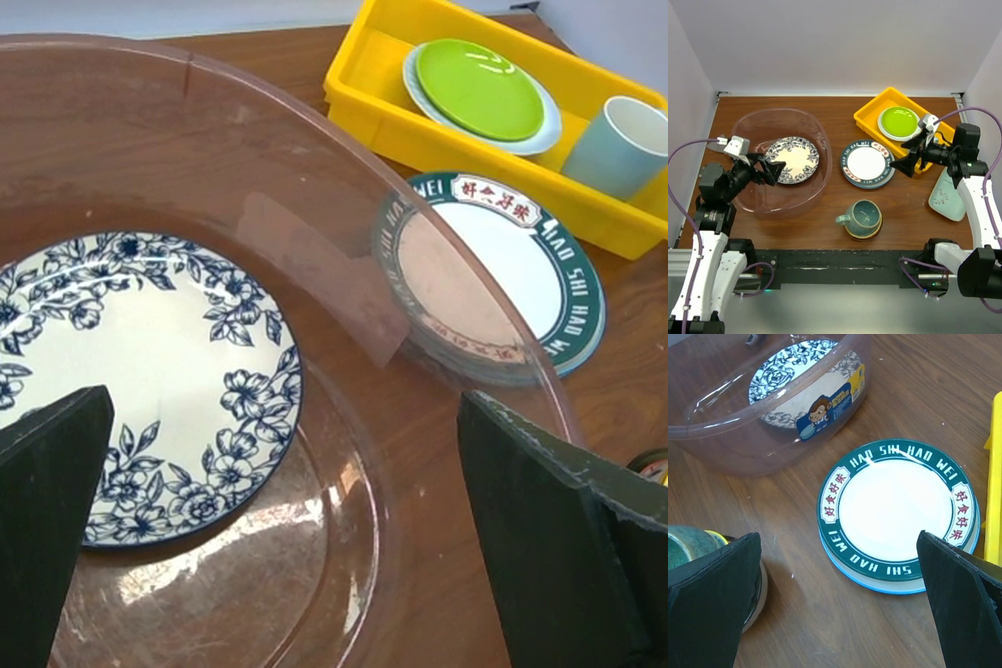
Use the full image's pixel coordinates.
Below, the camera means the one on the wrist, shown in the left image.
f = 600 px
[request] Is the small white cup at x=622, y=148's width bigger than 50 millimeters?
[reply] yes
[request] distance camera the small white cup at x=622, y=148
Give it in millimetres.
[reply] 536
